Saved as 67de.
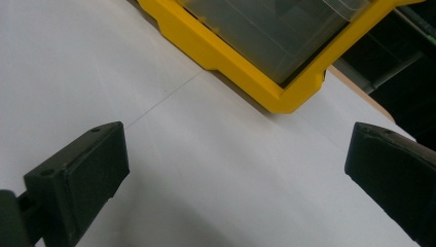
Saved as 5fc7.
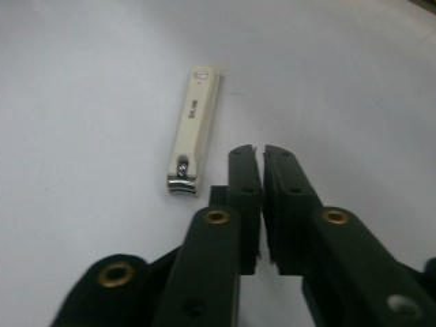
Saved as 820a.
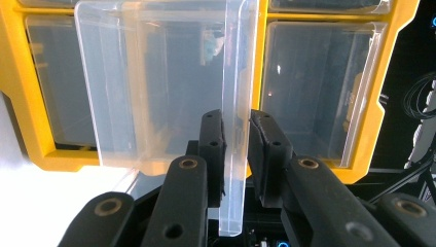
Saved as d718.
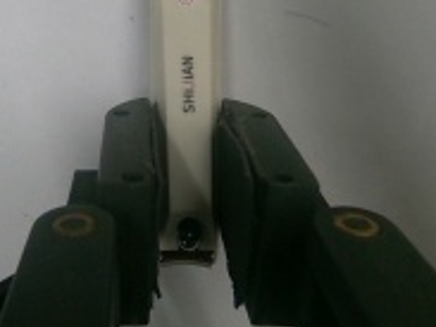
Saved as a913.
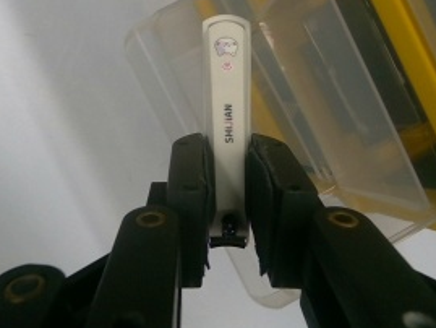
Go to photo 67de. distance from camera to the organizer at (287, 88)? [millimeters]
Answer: 171
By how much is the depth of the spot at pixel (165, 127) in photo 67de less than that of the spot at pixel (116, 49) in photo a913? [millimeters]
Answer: 167
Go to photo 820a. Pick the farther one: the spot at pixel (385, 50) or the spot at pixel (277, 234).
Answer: spot at pixel (277, 234)
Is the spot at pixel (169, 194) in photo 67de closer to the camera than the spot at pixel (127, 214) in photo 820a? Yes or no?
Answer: no
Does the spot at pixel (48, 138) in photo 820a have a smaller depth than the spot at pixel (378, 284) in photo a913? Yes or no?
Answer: no
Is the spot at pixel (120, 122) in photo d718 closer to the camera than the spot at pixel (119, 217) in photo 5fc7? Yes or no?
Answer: yes
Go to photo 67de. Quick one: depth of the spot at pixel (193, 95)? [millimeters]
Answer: 169
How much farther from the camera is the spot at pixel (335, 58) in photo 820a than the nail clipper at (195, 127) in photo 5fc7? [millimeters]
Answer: 52
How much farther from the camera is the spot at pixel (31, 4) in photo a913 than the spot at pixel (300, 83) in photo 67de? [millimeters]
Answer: 134
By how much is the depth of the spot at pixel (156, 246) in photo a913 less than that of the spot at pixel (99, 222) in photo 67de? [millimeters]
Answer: 34
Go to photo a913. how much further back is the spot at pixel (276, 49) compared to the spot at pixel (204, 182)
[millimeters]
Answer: 130
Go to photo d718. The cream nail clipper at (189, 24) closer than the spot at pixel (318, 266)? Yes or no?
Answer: no
